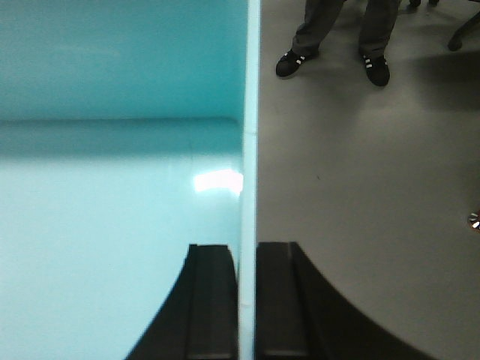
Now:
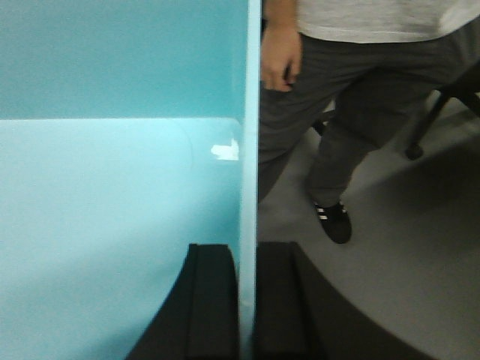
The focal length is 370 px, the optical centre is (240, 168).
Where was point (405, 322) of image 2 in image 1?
[386, 267]
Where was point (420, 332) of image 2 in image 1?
[400, 274]
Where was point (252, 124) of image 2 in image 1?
moved
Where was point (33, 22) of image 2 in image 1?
out of view
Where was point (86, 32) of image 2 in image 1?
out of view
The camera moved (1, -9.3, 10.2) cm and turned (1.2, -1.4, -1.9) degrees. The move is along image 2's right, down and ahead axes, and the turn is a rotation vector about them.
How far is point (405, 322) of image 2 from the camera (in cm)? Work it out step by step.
In image 1: (386, 267)
Lens distortion: small
With the camera's turn undone = (386, 267) rotated by (-1.2, 1.4, 1.9) degrees = (394, 281)
Shift in y = 281 - 322 = -41 px
Pixels from centre = 281 - 168 = 113 px
Depth = (focal length · move down - pixels from centre · move ahead) / shift = (370 · (-9.3) - 113 · 10.2) / (-41) = (-3441 - 1152.6) / (-41) = -4593.6 / (-41) = 112.0 cm
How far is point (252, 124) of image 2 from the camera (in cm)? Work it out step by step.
In image 1: it moved, so can't triangulate
Depth by eye ≈ 11.6 cm
